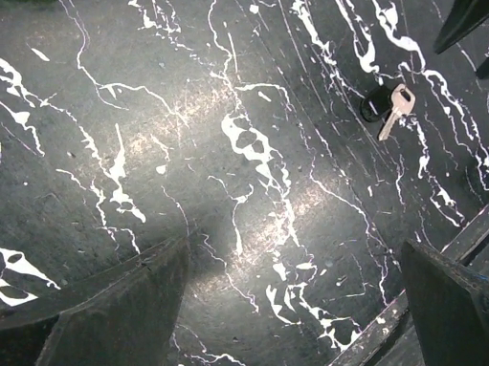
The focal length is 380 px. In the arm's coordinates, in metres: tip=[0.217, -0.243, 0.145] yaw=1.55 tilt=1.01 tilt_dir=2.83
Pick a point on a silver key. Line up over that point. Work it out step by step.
Silver key: pixel (403, 98)
Where the gripper would land: (222, 238)
Gap right in the image: about 0.151 m
Gap up in the image: about 0.119 m
Image right, in the arm's axes = (cos(yaw), sin(yaw)) = (cos(1.55), sin(1.55)) = (0.021, 1.000)
Image up, in the arm's axes = (-sin(yaw), cos(yaw)) = (-1.000, 0.021)
Move = gap right * image right + gap up * image up = 0.151 * (0.021, 1.000) + 0.119 * (-1.000, 0.021) = (-0.116, 0.153) m
Target = tip + move = (0.217, -0.243) + (-0.116, 0.153) = (0.101, -0.090) m
Length of the move = sqrt((-0.116)^2 + 0.153^2) = 0.192 m
Already lined up (within 0.02 m)? 0.192 >= 0.02, so no
